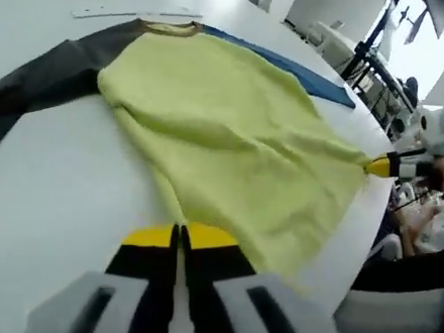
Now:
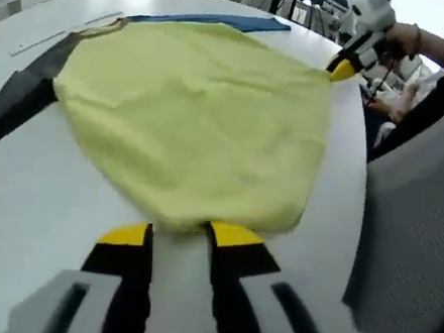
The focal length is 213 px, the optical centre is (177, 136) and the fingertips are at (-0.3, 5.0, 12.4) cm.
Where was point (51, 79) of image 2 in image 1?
[98, 70]
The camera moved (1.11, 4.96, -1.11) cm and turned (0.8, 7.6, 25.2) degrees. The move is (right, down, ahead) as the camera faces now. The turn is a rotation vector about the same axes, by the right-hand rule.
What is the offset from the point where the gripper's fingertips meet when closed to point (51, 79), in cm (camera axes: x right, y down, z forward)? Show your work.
Match in image 1: (98, 70)
Lens distortion: too large to triangulate
Estimated depth ≈ 22.4 cm
Right of the camera ≈ -15.5 cm
Down from the camera ≈ -7.1 cm
From the fingertips = (right, down, depth) - fingertips = (-15.5, -7.1, 22.4) - (-0.3, 5.0, 12.4) = (-15.2, -12.1, 10.0) cm
Between the fingers? no
